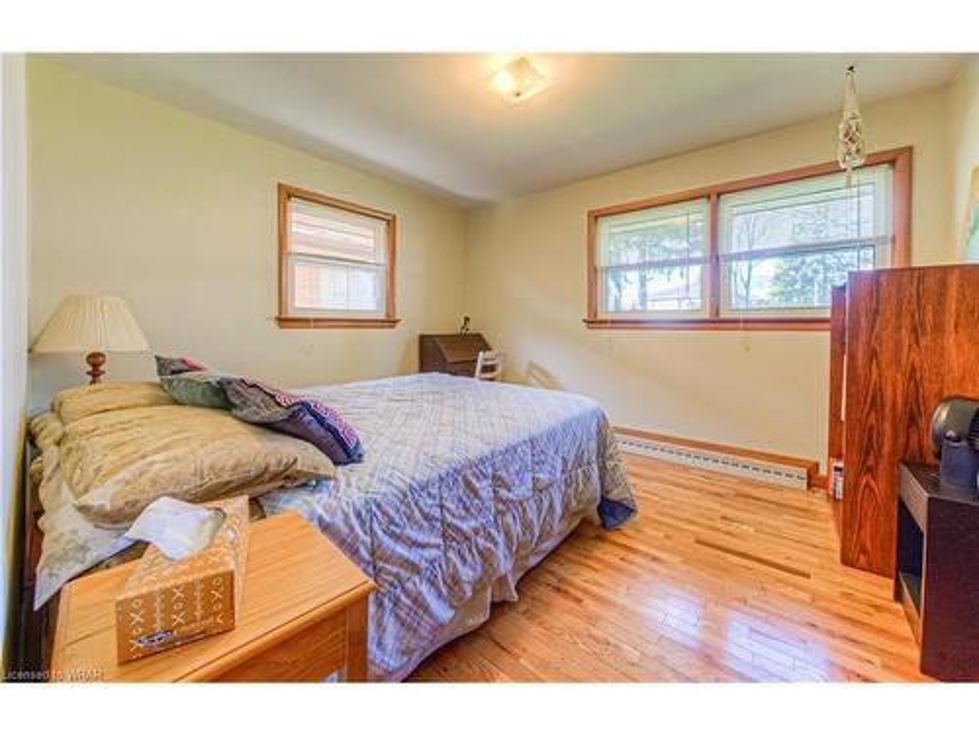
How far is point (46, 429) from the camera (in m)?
1.463
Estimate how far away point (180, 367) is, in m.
1.740
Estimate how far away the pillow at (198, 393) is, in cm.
133.1
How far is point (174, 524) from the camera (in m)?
0.642
